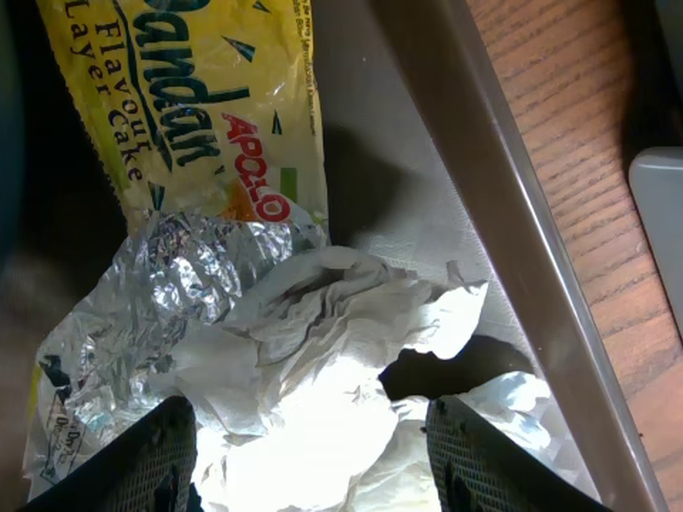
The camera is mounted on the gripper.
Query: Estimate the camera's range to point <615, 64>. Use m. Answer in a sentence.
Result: Point <615, 64> has a depth from the camera of 0.125 m.
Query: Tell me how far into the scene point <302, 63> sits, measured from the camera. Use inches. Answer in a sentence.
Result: The estimated depth of point <302, 63> from the camera is 3.8 in.
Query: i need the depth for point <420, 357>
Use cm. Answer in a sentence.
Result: Point <420, 357> has a depth from the camera of 14.4 cm.
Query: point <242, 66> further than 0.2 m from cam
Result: No
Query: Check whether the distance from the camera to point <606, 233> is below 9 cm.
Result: No
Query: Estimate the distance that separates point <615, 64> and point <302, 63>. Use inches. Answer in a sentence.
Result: Point <615, 64> and point <302, 63> are 3.3 in apart.
